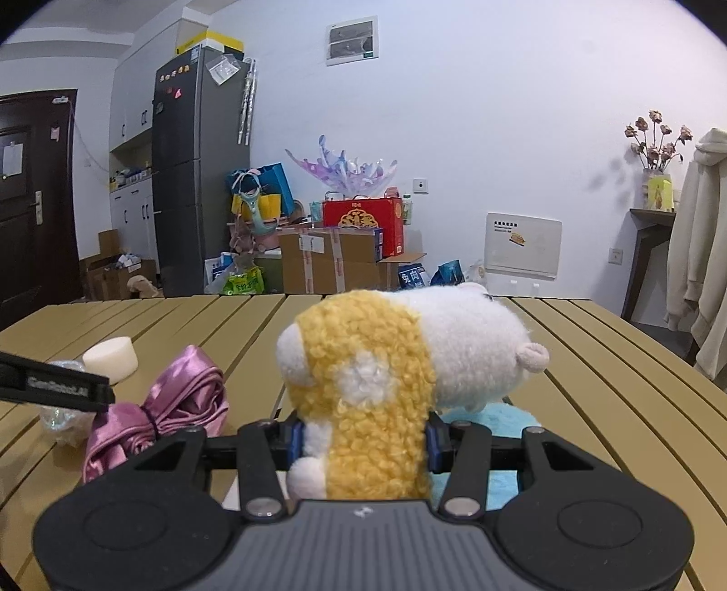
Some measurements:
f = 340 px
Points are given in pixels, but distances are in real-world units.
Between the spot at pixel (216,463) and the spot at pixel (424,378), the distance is 7 cm.
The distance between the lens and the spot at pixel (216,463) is 9 cm.
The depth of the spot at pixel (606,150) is 131 cm.
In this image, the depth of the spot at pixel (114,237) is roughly 259 cm.
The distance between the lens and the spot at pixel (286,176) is 205 cm.
